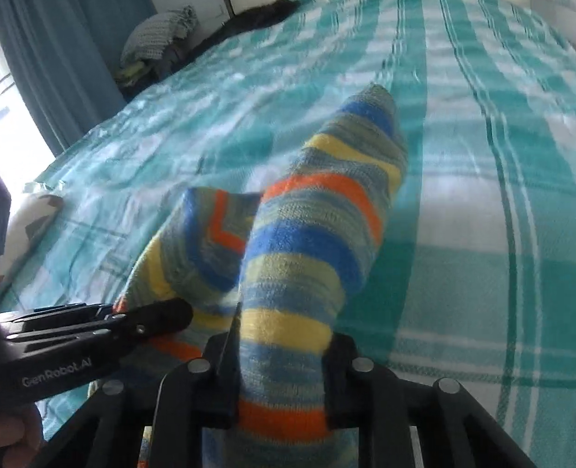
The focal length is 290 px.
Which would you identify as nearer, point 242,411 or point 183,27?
point 242,411

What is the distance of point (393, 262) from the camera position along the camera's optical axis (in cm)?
17.7

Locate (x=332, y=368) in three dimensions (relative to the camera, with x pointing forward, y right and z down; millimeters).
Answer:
(76, 13, 39)

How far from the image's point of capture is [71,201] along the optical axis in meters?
0.42

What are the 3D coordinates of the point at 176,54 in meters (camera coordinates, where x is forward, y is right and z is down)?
(1.706, -0.822, -1.342)

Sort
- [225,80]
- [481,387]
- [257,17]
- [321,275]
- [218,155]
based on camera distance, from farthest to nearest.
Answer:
[257,17], [225,80], [218,155], [481,387], [321,275]

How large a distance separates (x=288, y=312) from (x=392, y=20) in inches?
43.66

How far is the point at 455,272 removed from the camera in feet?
0.51

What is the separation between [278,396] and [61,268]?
374 mm

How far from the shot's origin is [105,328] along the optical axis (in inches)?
4.25

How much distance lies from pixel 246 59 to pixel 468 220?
3.248 feet

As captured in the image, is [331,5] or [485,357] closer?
[485,357]

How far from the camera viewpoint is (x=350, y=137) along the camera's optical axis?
0.361ft

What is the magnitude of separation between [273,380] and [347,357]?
2.5cm

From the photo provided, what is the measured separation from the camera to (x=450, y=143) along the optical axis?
0.23 metres

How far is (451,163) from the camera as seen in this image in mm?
219

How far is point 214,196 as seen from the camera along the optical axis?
0.646ft
